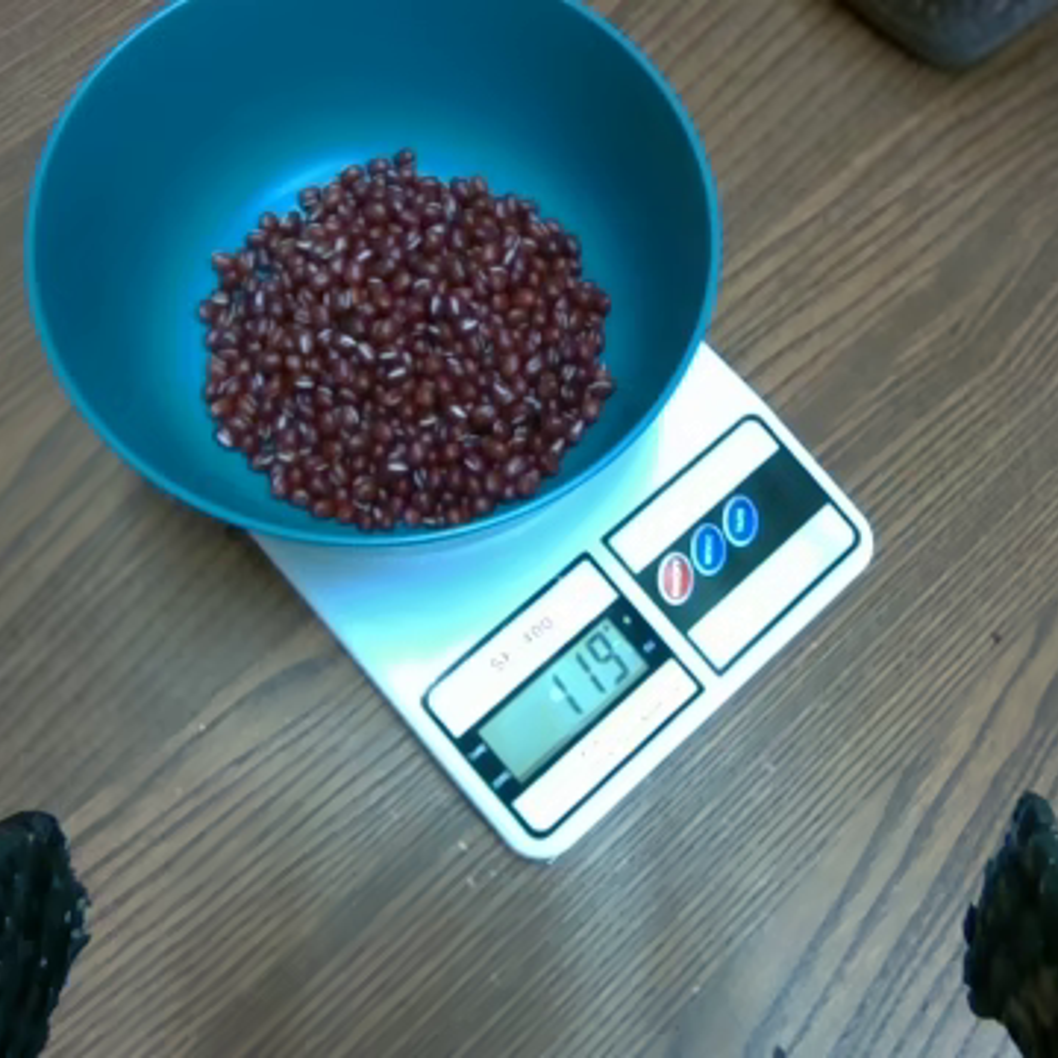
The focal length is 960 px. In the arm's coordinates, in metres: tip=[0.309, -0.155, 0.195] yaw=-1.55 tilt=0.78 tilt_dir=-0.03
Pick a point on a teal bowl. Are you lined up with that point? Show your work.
Teal bowl: pixel (251, 92)
Going straight down, the gripper lands at: (506, 854)
Gap right in the picture ≈ -0.080 m
Gap up in the picture ≈ 0.208 m
Picture right, in the arm's axes = (cos(yaw), sin(yaw)) = (cos(-1.55), sin(-1.55)) = (0.021, -1.000)
Picture up, in the arm's axes = (-sin(yaw), cos(yaw)) = (1.000, 0.021)
Move = gap right * picture right + gap up * picture up = -0.080 * (0.021, -1.000) + 0.208 * (1.000, 0.021) = (0.206, 0.084) m
New position = tip + move = (0.309, -0.155) + (0.206, 0.084) = (0.515, -0.071) m
Length of the move = sqrt(0.206^2 + 0.084^2) = 0.222 m
Lined up (within 0.02 m)? 0.222 >= 0.02, so no
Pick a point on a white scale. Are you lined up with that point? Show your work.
White scale: pixel (556, 636)
Going straight down, the gripper lands at: (506, 854)
Gap right in the picture ≈ 0.013 m
Gap up in the picture ≈ 0.063 m
Picture right, in the arm's axes = (cos(yaw), sin(yaw)) = (cos(-1.55), sin(-1.55)) = (0.021, -1.000)
Picture up, in the arm's axes = (-sin(yaw), cos(yaw)) = (1.000, 0.021)
Move = gap right * picture right + gap up * picture up = 0.013 * (0.021, -1.000) + 0.063 * (1.000, 0.021) = (0.063, -0.012) m
New position = tip + move = (0.309, -0.155) + (0.063, -0.012) = (0.372, -0.167) m
Length of the move = sqrt(0.063^2 + (-0.012)^2) = 0.064 m
Lined up (within 0.02 m)? 0.064 >= 0.02, so no
